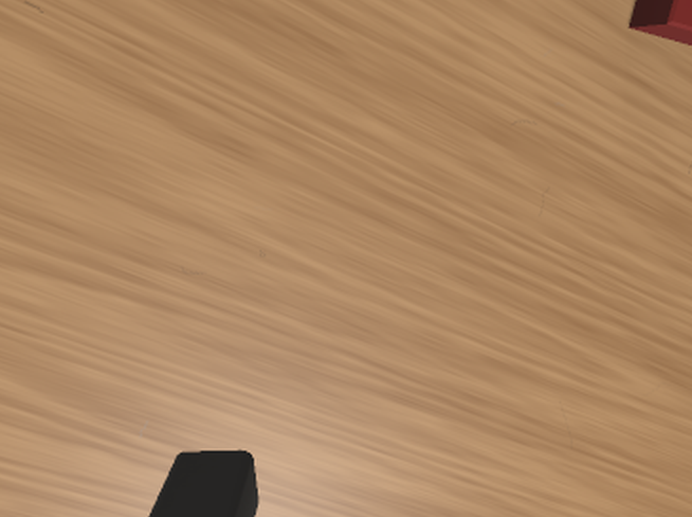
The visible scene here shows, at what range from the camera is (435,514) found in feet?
0.931

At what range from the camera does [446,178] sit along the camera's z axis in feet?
0.811

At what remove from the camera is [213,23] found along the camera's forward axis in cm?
22.7

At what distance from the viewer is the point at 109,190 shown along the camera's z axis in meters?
0.238

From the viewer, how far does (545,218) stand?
25.5 centimetres

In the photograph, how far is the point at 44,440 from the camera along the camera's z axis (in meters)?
0.259
